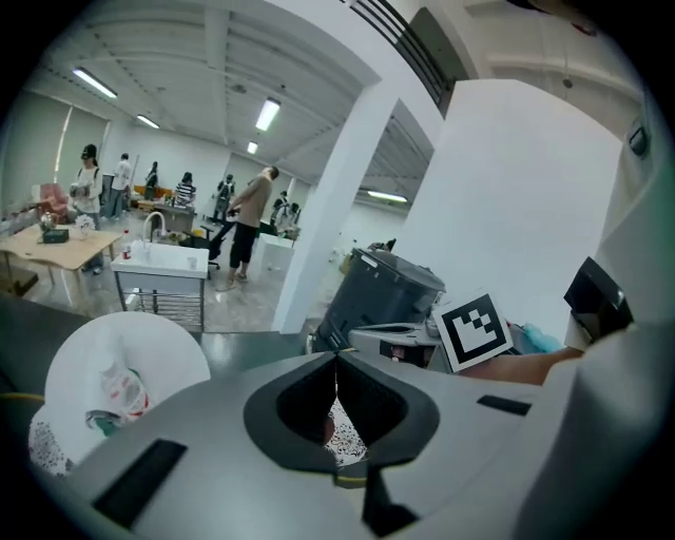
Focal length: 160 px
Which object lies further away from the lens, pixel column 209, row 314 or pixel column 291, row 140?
pixel column 291, row 140
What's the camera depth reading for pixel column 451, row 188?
approx. 1.23 meters
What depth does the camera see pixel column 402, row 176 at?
approx. 2.85 meters
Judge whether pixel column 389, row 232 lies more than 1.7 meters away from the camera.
yes
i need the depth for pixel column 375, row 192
approx. 3.63 meters
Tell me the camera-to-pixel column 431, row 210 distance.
approx. 1.39 meters
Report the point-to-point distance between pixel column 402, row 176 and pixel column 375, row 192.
approx. 0.87 meters
